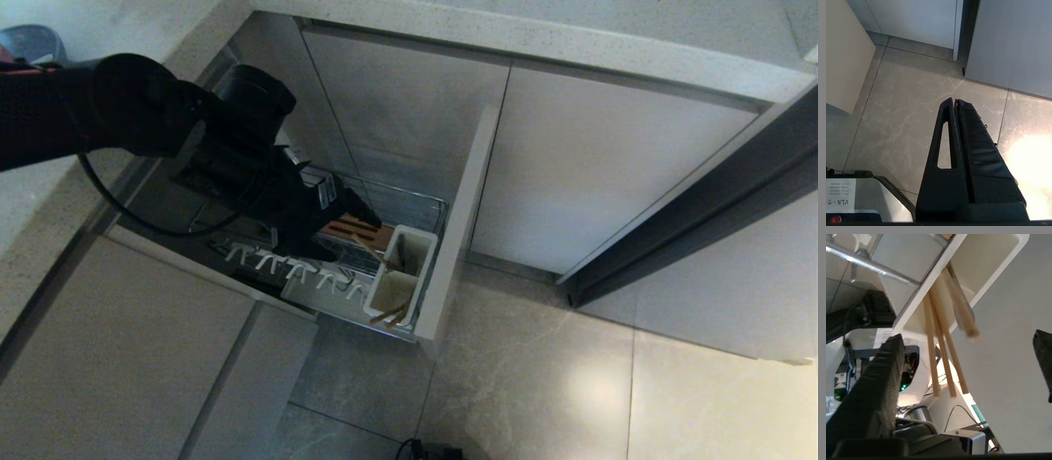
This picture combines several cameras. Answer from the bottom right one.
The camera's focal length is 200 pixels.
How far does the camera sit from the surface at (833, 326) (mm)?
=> 646 mm
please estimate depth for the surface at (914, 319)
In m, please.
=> 0.255 m
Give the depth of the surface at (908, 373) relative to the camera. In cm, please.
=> 95.1 cm
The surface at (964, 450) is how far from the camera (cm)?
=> 54.3 cm
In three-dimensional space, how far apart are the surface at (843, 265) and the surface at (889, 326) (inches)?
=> 11.5 in
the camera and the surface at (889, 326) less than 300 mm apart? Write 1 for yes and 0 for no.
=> 0
